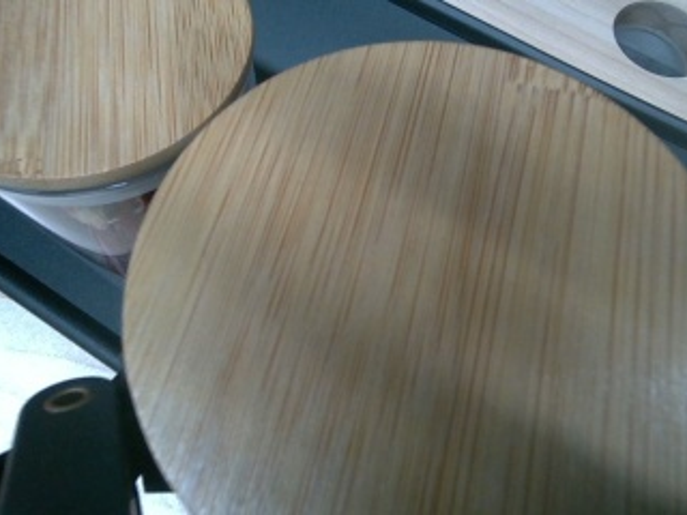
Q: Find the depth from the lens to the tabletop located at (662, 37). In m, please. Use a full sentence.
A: In camera coordinates, the tabletop located at (662, 37) has a depth of 0.251 m.
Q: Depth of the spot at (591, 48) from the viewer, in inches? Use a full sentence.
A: The distance from the camera to the spot at (591, 48) is 9.0 in.
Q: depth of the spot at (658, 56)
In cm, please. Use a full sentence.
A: The spot at (658, 56) is at a depth of 25.2 cm.
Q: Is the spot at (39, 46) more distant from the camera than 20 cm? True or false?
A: false
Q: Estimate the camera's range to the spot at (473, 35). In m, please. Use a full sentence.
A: From the lens, the spot at (473, 35) is about 0.210 m away.
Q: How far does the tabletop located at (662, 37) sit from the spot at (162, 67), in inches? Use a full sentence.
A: The estimated distance from the tabletop located at (662, 37) to the spot at (162, 67) is 11.0 in.
